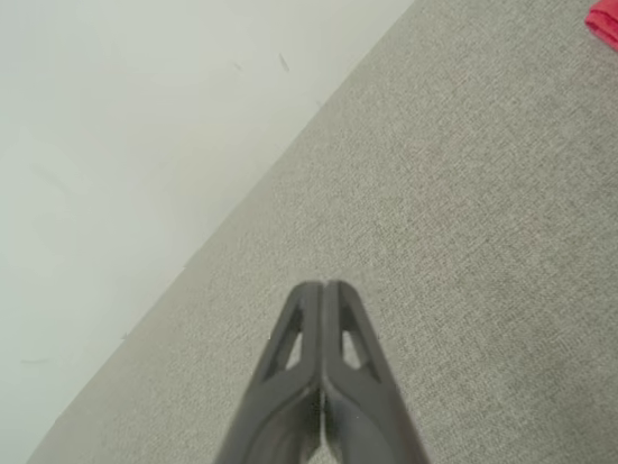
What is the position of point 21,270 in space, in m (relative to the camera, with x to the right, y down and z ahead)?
(-0.349, 0.047, 0.689)

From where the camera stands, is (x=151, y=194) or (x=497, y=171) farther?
(x=151, y=194)

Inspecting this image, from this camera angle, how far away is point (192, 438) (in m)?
0.307

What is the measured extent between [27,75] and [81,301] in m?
0.300

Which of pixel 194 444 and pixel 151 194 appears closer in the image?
pixel 194 444

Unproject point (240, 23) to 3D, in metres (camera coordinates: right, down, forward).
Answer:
(-0.065, -0.201, 0.536)

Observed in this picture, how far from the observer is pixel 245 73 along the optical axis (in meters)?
0.566

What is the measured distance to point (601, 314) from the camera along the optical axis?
152mm

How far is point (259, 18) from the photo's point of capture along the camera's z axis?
0.535 metres

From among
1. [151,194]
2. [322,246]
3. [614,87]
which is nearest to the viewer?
[614,87]

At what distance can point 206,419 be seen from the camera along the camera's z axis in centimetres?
30.2

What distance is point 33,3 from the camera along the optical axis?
20.16 inches

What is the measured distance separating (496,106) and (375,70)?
0.150 metres

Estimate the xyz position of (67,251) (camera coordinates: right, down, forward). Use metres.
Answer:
(-0.289, 0.023, 0.677)

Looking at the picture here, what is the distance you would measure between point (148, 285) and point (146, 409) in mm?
359

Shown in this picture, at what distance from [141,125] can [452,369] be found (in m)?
0.490

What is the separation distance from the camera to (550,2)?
23.7cm

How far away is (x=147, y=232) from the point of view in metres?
0.670

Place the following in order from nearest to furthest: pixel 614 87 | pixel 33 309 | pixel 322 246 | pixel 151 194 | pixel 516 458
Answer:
pixel 516 458, pixel 614 87, pixel 322 246, pixel 151 194, pixel 33 309

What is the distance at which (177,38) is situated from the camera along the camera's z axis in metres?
0.540

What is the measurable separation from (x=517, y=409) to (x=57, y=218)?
60.6cm

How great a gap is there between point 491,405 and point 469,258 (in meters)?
0.055

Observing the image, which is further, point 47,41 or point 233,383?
point 47,41
